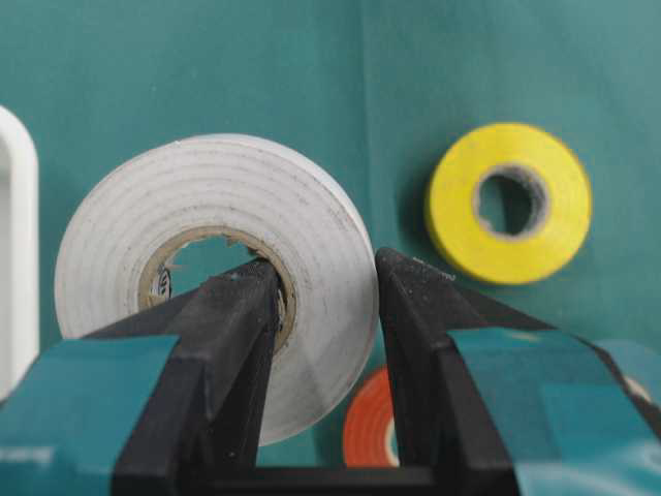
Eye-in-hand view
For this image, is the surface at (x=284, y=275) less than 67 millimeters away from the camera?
No

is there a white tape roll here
Yes

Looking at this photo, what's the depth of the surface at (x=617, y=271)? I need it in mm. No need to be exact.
322 millimeters

